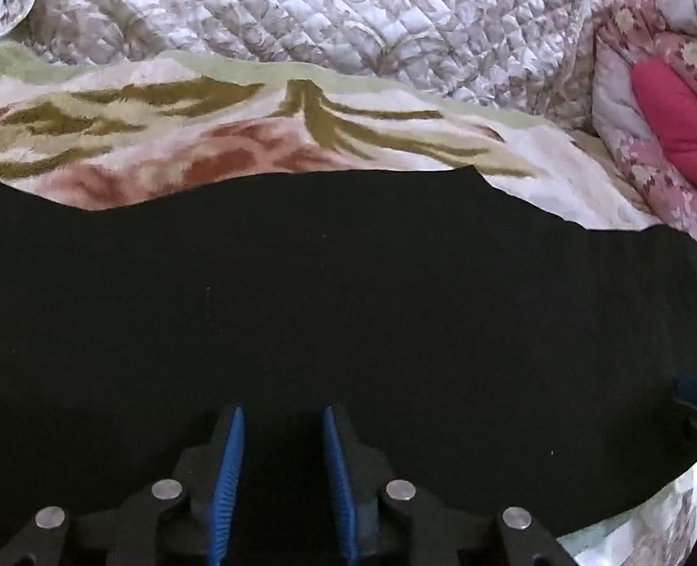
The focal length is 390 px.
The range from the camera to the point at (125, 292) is 13 cm.
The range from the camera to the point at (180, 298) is 14 cm.
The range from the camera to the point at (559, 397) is 16 cm.
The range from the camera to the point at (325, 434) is 11 cm.
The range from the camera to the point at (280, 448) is 12 cm.
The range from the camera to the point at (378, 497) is 8 cm.
